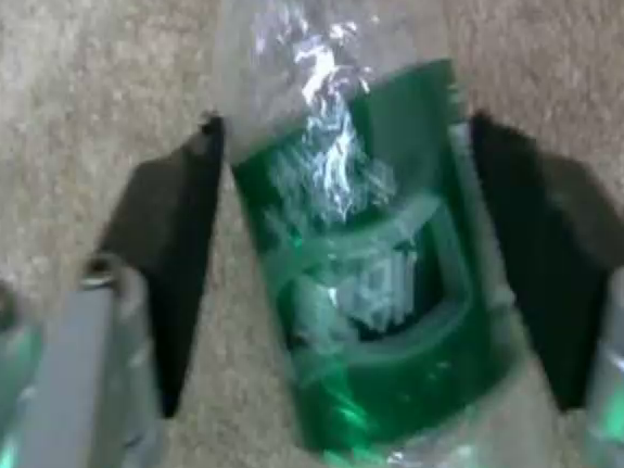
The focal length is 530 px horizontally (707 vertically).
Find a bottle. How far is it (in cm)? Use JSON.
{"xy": [340, 102], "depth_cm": 11.7}
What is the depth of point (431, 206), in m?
0.12
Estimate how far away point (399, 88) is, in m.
0.12
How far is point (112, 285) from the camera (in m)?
0.08
